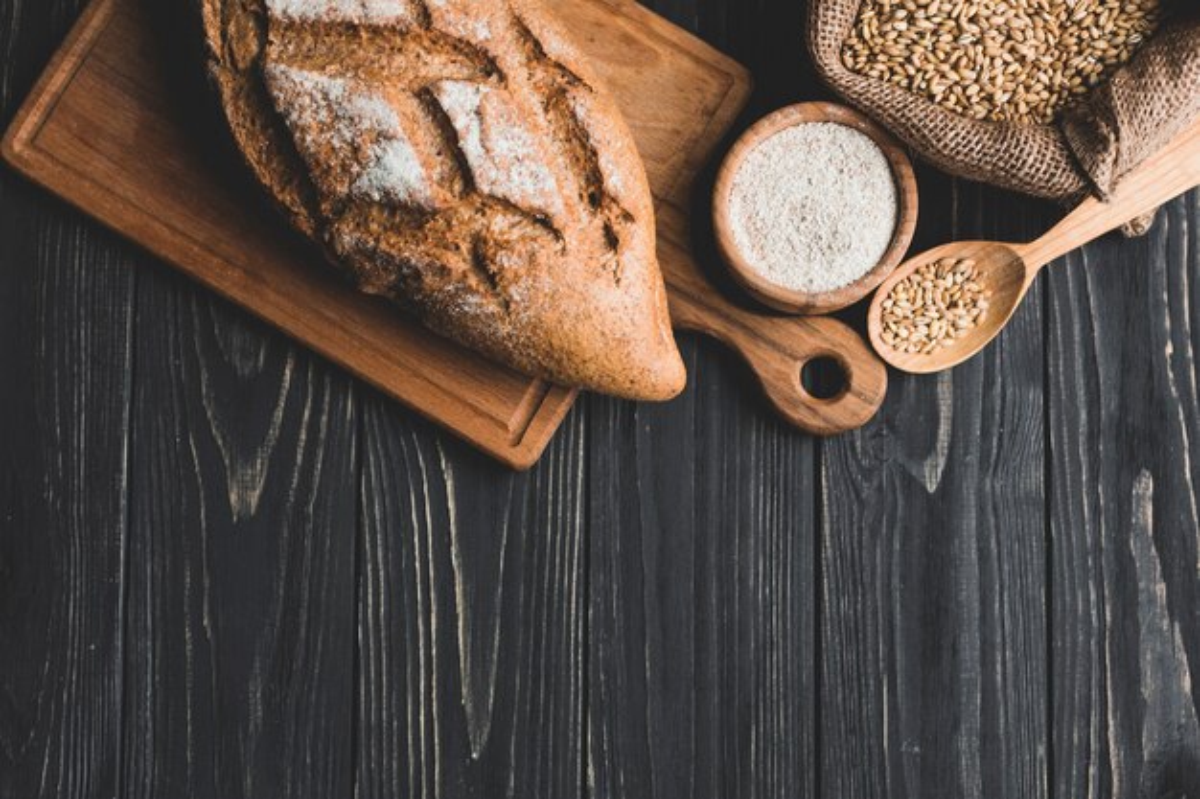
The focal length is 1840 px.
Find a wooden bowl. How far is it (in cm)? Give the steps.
Location: (842, 292)
Edges: (773, 307), (855, 112)
Size in pixels = sqrt((855 - 773)^2 + (307 - 112)^2) = 212 px
Physical size ≈ 8.5 cm
Depth = focal length * physical size / size in pixels = 1840 * 8.5 / 212 = 73.8 cm
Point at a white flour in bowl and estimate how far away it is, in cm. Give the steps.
Location: (813, 207)
Edges: (760, 273), (869, 138)
Size in pixels = sqrt((869 - 760)^2 + (273 - 138)^2) = 174 px
Physical size ≈ 6.9 cm
Depth = focal length * physical size / size in pixels = 1840 * 6.9 / 174 = 73.0 cm
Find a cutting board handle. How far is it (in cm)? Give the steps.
Location: (790, 359)
Edges: (671, 296), (878, 405)
Size in pixels = sqrt((878 - 671)^2 + (405 - 296)^2) = 234 px
Physical size ≈ 9.6 cm
Depth = focal length * physical size / size in pixels = 1840 * 9.6 / 234 = 75.5 cm
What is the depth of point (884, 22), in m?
0.74
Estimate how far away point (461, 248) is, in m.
0.70
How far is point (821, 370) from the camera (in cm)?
77.3
